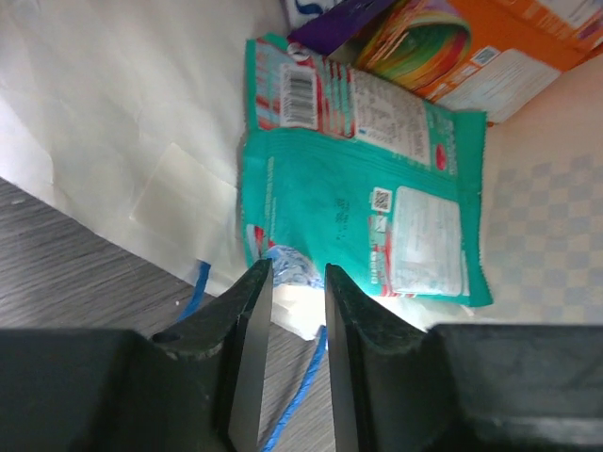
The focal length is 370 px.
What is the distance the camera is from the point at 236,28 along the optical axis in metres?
0.196

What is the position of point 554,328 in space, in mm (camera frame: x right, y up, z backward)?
(25, -10, -36)

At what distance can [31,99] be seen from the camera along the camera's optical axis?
14.6 cm

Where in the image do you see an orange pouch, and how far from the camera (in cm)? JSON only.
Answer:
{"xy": [509, 47], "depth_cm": 21.1}

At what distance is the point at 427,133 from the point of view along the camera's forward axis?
8.87 inches

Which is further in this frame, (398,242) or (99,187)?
(398,242)

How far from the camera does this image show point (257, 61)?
0.188 meters

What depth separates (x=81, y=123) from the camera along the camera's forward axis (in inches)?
6.10

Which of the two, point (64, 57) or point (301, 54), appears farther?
point (301, 54)

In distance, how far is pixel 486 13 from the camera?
18.9cm

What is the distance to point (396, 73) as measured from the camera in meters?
0.221

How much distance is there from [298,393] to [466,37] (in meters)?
0.212

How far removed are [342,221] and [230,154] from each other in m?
0.065

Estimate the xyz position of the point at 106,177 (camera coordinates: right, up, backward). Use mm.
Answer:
(-84, 22, -158)

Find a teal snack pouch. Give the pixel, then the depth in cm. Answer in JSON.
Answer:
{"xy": [330, 188], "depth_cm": 17.9}

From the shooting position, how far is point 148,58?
0.172 meters

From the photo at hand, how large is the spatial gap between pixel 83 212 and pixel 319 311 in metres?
0.119

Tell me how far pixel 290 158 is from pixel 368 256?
0.064m
